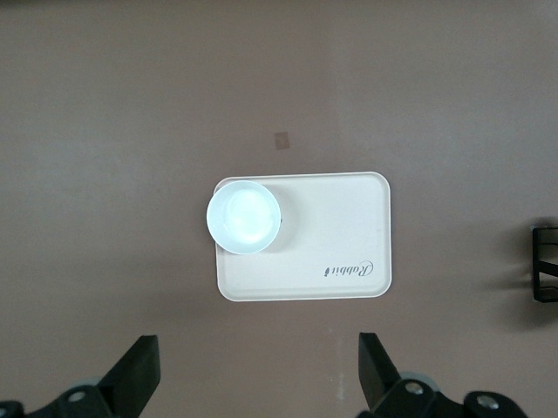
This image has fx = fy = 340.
Taking depth into account, the rack near x=545, y=274 and the spot at x=350, y=366 are 37.8 centimeters apart.
The spot at x=102, y=289 and the spot at x=43, y=300 sit about 11.3 centimeters from each other.
Looking through the camera, the rack near x=545, y=274 is about 58.5 centimeters away.
The range from the camera to the spot at x=534, y=84 is 57.3 centimeters.
The distance from the camera to the spot at x=102, y=289 is 61.0 centimeters.
